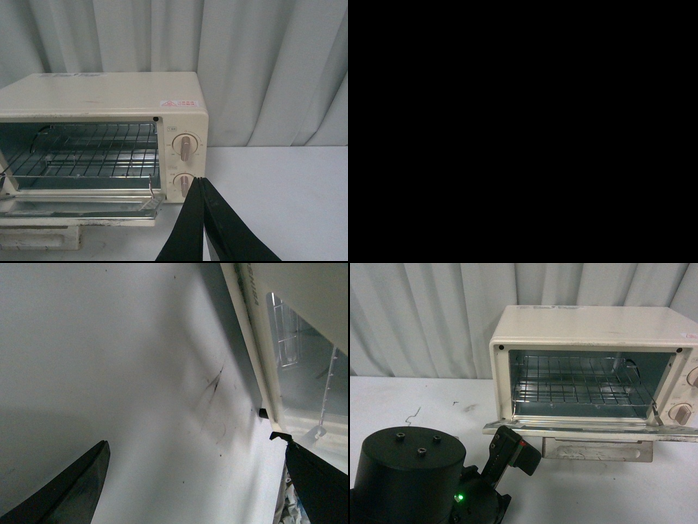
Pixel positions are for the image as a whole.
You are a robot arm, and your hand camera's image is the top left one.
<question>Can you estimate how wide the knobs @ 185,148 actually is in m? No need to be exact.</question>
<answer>Approx. 0.04 m.</answer>
